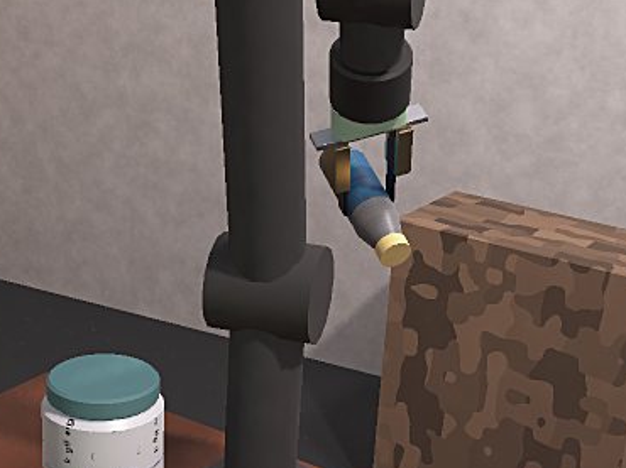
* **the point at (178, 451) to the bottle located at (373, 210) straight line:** 28.2 cm
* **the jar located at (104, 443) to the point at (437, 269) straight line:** 177.1 cm
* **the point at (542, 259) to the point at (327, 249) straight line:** 159.3 cm
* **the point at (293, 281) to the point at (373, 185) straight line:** 33.8 cm
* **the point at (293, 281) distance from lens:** 81.3 cm
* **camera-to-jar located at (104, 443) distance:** 77.6 cm
